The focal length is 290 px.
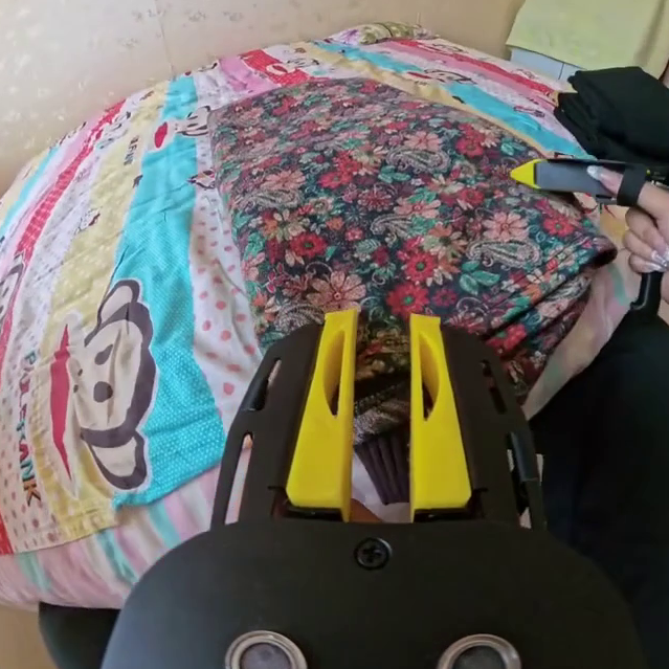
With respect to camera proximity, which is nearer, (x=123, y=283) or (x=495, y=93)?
(x=123, y=283)

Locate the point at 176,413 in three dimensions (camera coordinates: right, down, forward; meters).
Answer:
(-0.113, 0.054, 0.193)

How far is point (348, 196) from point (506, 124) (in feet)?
1.388

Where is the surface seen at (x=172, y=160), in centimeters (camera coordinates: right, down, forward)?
(-28.7, -28.6, 41.9)

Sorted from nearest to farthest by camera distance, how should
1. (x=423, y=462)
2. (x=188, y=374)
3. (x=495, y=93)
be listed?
(x=423, y=462), (x=188, y=374), (x=495, y=93)

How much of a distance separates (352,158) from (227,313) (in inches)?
7.01

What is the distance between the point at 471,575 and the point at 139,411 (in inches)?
9.24

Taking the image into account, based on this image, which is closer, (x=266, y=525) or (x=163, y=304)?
(x=266, y=525)

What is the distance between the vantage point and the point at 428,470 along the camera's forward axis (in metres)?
0.067

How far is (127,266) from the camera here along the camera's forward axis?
0.290 meters

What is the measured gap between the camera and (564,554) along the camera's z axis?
37mm

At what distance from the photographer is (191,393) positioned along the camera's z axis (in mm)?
198

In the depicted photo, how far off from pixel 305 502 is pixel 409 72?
874mm

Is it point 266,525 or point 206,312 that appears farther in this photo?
point 206,312

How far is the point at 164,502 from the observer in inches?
6.73

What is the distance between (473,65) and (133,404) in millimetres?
1097

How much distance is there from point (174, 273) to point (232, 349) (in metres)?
0.119

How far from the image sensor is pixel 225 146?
1.106ft

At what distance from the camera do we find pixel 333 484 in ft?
0.219

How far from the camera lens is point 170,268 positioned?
27.1cm

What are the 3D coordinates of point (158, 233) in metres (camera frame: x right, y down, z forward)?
(-0.209, -0.113, 0.307)

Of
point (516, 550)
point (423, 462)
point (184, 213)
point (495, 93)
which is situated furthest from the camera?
point (495, 93)

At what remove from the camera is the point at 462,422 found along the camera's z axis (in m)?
0.075
